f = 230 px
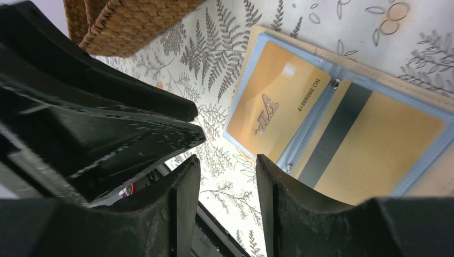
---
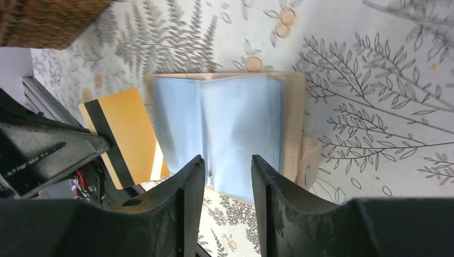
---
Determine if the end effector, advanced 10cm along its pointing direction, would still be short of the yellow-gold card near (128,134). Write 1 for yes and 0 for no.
0
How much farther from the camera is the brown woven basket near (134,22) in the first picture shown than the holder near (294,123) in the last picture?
10.3cm
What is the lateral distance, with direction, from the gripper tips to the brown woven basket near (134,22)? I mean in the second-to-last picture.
left: 10.4cm
